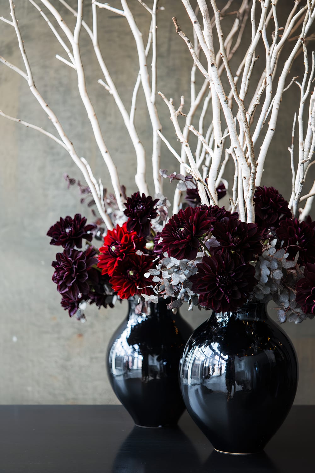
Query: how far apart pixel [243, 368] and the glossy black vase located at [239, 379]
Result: About 0.02 metres.
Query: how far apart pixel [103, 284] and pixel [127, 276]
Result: About 0.12 metres.
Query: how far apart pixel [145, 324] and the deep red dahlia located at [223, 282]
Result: About 0.33 metres.
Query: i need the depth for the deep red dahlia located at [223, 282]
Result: That's 1.16 metres.
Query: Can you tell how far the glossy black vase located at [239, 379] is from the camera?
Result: Close to 1.19 metres.
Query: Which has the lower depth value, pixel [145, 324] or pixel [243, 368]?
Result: Closer: pixel [243, 368]
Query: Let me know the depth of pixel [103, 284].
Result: About 1.44 metres from the camera.
